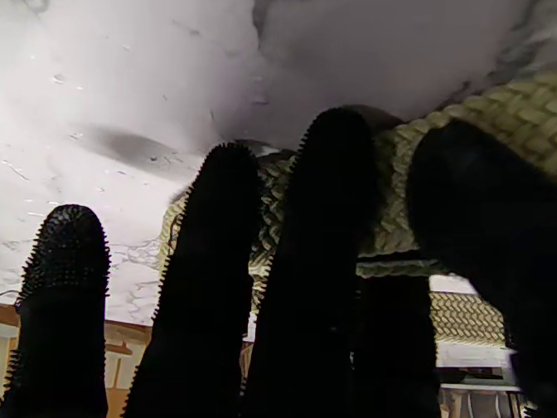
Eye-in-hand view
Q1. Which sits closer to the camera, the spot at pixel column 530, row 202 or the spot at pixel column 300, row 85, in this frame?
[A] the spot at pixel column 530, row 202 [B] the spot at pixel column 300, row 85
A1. [A]

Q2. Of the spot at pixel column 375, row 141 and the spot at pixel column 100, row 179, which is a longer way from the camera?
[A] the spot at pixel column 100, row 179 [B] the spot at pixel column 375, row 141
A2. [A]

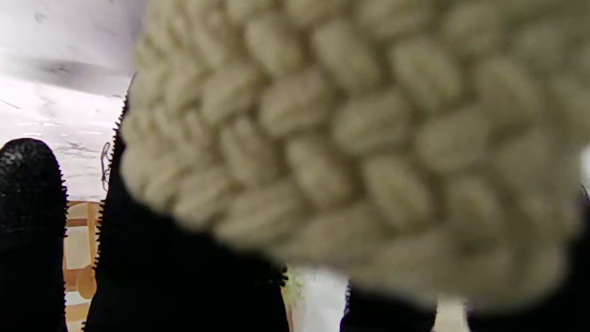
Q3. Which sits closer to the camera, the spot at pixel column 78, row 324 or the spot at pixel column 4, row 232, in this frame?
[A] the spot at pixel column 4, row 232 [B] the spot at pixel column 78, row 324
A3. [A]

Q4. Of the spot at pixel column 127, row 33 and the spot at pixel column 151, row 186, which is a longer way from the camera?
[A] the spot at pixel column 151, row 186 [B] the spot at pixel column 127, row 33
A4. [B]

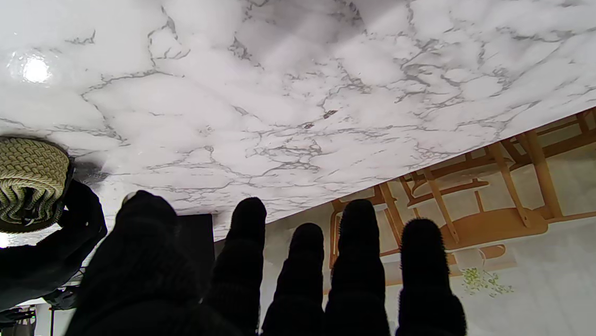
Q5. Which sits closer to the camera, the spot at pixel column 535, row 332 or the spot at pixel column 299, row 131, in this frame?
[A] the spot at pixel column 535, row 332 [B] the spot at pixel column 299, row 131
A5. [B]

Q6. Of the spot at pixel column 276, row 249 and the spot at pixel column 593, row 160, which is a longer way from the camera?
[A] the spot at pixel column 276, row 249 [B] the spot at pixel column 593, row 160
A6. [A]

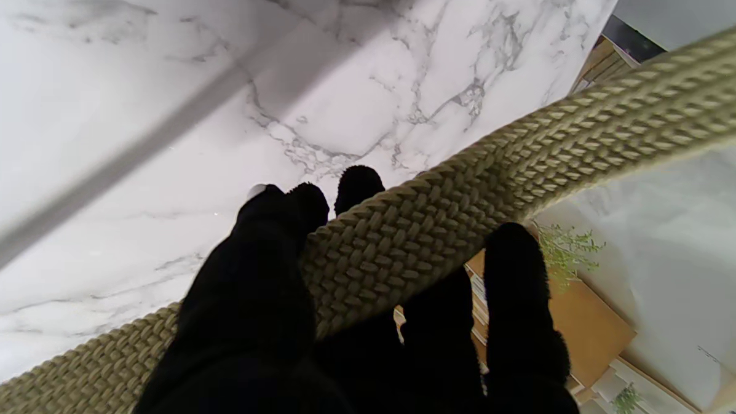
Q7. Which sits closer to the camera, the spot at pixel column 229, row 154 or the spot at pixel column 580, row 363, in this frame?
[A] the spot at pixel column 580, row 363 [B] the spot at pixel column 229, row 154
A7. [B]

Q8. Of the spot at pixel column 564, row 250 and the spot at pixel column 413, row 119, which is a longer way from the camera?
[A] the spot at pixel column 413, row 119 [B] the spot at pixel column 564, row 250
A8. [B]

